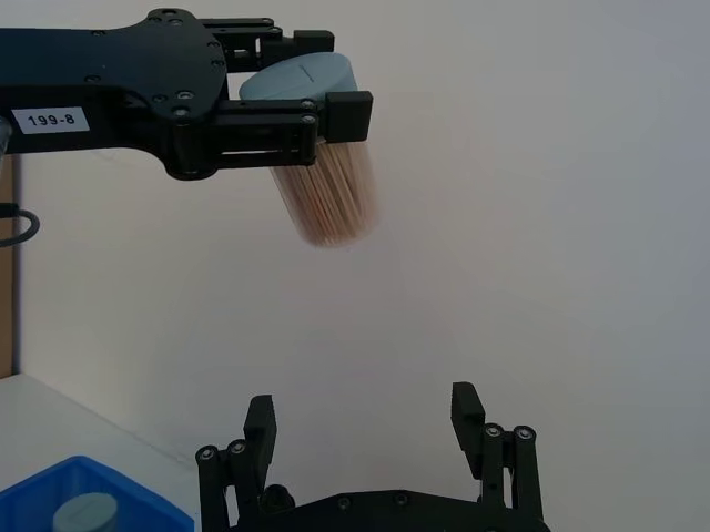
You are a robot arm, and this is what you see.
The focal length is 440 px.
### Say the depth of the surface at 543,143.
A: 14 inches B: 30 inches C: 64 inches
A

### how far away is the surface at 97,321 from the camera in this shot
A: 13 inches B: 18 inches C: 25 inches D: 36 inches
C

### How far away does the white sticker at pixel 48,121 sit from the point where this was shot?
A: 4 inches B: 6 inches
B

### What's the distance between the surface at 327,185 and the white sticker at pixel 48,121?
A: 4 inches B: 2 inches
A

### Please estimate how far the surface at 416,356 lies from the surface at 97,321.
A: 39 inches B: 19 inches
B

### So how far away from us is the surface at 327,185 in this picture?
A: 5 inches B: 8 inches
B

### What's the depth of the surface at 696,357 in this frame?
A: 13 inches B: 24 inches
A

